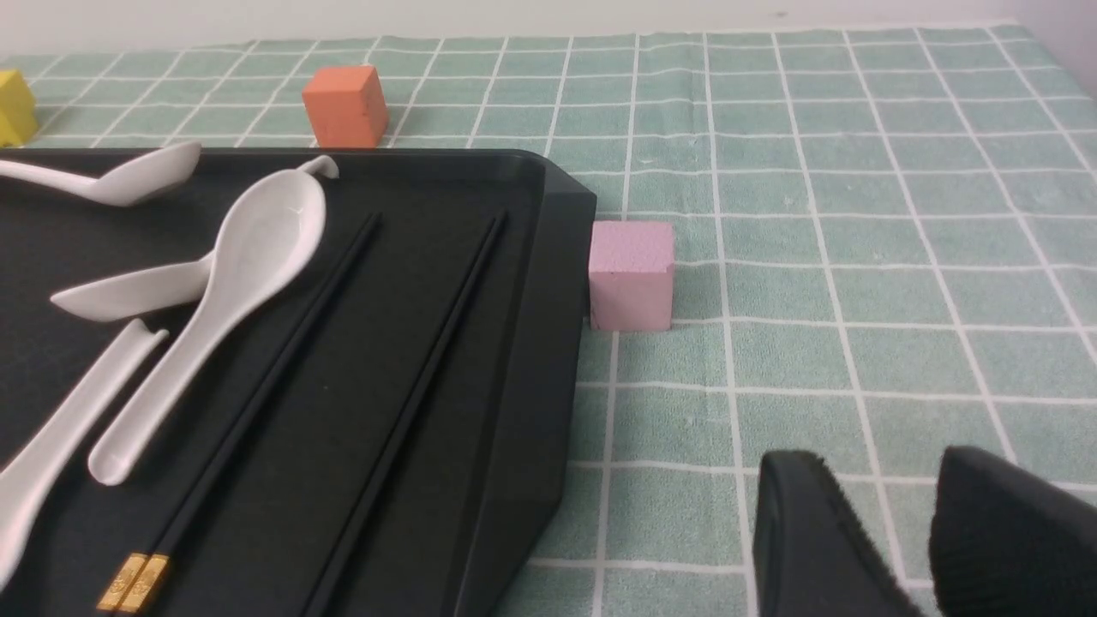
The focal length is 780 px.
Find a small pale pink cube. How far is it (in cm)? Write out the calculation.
Position in the image: (631, 274)
Edge pixels: (630, 330), (632, 221)
Apparent size = sqrt((632 - 630)**2 + (330 - 221)**2) = 109 px
True size ~ 4.7 cm
Depth = focal length * true size / apparent size = 780 * 4.7 / 109 = 33.6 cm
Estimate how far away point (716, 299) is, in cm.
34.1
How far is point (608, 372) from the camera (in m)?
0.312
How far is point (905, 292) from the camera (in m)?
0.336
